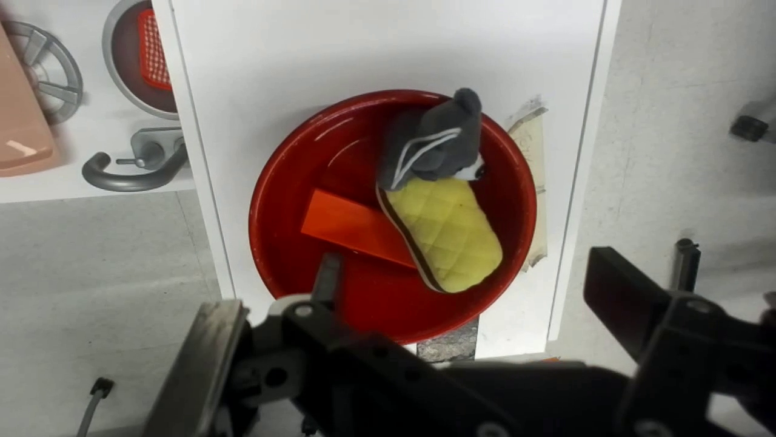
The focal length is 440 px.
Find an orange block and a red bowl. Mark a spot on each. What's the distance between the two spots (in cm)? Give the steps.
Orange block: at (346, 223), depth ≈ 27.7 cm
Red bowl: at (324, 158), depth ≈ 27.3 cm
Difference in the image plane ≈ 4.2 cm
Depth difference = 27.7 - 27.3 = 0.4 cm
Straight-line distance = √(difference in the image plane² + depth difference²) = √(4.2² + 0.4²) = 4.2 cm
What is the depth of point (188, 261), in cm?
126.8
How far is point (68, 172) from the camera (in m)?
0.646
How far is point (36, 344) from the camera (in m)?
1.333
